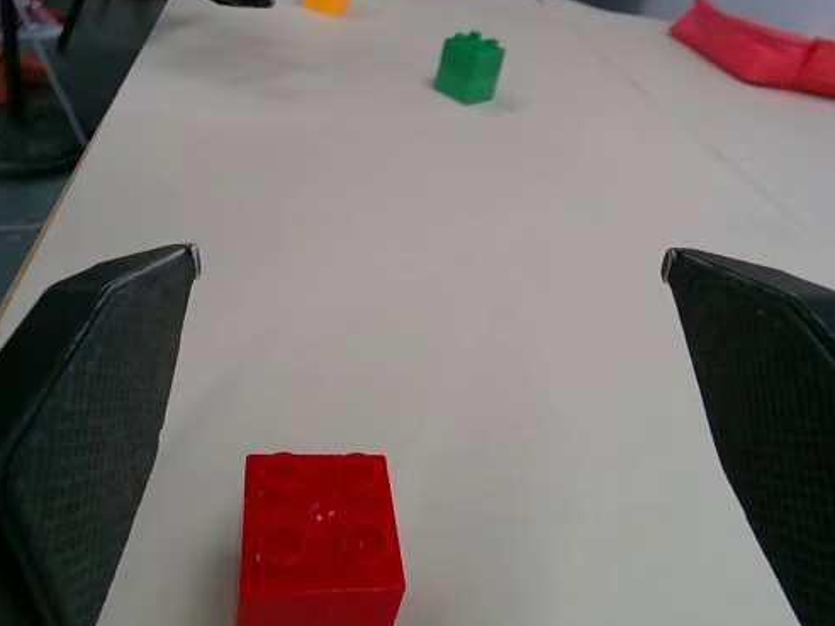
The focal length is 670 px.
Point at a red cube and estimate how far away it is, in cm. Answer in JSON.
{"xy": [323, 569], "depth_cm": 12.5}
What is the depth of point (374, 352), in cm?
23.0
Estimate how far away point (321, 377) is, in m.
0.216
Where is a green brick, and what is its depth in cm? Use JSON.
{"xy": [470, 68], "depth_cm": 44.1}
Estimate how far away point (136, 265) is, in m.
0.084
